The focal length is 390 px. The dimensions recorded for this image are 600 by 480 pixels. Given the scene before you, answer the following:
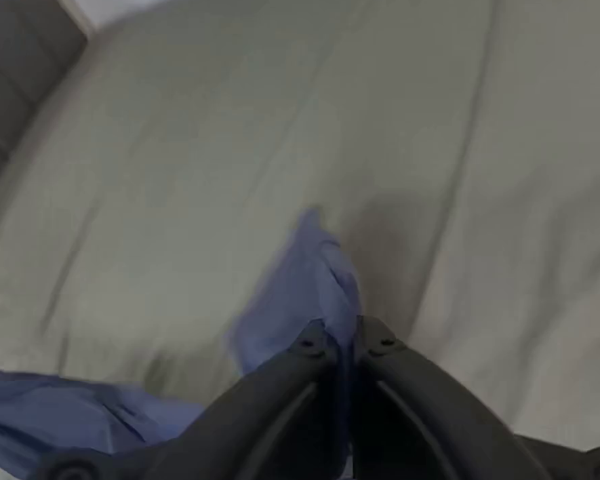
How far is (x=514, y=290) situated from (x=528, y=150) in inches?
5.69

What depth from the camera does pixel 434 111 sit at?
0.39 m

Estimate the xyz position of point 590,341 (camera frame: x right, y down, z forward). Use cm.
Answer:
(22.4, 9.3, 24.4)

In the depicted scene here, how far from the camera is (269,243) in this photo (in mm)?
401

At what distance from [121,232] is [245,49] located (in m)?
0.36

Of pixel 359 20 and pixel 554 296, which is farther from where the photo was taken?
pixel 359 20

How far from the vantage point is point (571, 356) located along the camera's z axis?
9.71 inches

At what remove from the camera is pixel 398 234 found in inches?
13.73

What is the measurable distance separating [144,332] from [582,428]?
43.1cm

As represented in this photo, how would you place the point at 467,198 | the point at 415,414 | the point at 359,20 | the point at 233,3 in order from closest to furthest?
the point at 415,414 < the point at 467,198 < the point at 359,20 < the point at 233,3

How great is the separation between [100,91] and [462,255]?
816 mm

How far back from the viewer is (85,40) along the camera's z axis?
1.02 meters

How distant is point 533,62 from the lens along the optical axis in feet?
1.19

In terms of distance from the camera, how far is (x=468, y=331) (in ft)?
0.95

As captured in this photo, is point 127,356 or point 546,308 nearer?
point 546,308

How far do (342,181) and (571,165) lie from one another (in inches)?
9.26

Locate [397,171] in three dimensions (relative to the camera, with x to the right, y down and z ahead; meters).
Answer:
(0.099, -0.068, 0.376)

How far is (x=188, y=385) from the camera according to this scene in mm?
368

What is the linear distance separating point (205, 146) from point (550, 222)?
1.408 feet

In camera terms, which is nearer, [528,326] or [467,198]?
[528,326]

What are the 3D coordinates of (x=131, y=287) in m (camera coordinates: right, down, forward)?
(-0.208, 0.065, 0.453)

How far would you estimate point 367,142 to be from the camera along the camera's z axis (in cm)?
40.6

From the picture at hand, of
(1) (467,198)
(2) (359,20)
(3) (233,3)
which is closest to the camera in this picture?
(1) (467,198)
